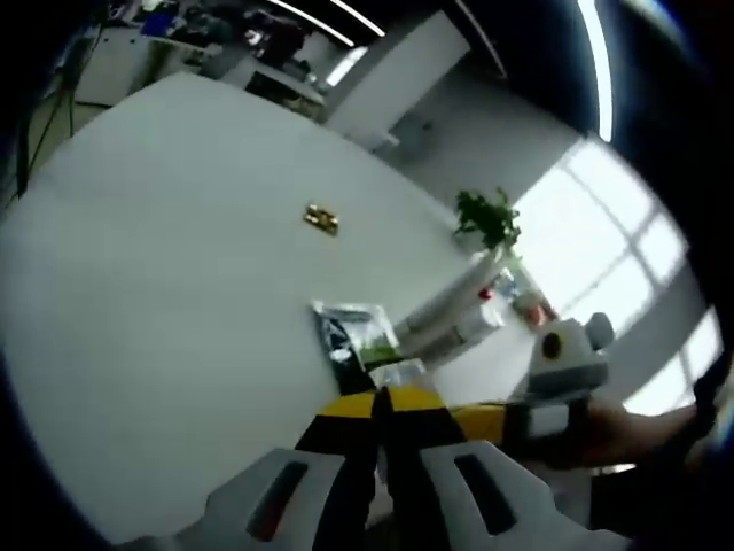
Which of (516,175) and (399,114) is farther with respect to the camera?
(399,114)

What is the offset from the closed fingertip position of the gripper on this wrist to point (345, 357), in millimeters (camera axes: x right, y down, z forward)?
(-26, 36, 120)

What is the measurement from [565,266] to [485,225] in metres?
1.691

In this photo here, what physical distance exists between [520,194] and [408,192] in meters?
1.887

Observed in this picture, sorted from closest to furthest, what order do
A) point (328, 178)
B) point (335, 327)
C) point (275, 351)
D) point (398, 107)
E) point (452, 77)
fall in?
point (275, 351) < point (335, 327) < point (328, 178) < point (398, 107) < point (452, 77)

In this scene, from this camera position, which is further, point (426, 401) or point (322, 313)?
point (322, 313)

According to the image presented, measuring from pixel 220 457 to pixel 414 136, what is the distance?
3806 millimetres

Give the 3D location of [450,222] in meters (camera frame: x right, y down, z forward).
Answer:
(0.451, -0.306, 1.350)

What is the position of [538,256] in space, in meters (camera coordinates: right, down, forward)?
(1.686, -0.184, 2.064)

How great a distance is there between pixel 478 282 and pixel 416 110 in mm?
3909

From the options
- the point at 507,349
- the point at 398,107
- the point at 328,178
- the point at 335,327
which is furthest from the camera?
the point at 398,107

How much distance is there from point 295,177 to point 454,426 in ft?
1.601

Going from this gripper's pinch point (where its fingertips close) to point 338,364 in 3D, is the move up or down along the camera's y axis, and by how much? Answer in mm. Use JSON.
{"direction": "down", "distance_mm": 40}

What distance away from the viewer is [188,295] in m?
0.170

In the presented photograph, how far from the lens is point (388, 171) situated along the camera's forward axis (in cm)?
113.4

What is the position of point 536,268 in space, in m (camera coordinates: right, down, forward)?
(1.657, -0.068, 2.073)

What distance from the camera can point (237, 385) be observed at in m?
0.156

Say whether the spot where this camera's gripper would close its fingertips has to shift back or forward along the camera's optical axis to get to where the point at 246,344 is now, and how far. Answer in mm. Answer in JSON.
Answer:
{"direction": "forward", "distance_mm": 59}

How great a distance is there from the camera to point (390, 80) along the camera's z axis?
2167mm

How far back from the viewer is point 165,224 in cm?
18.6

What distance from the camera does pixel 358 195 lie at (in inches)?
23.69

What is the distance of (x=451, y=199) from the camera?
276.7 cm

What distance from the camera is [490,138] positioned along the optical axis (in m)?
2.440

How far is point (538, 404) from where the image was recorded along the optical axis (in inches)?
4.68

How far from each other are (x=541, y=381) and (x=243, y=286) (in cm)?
30.3

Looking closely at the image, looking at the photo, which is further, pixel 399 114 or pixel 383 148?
pixel 399 114

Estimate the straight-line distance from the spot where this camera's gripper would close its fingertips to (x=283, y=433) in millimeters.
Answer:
104
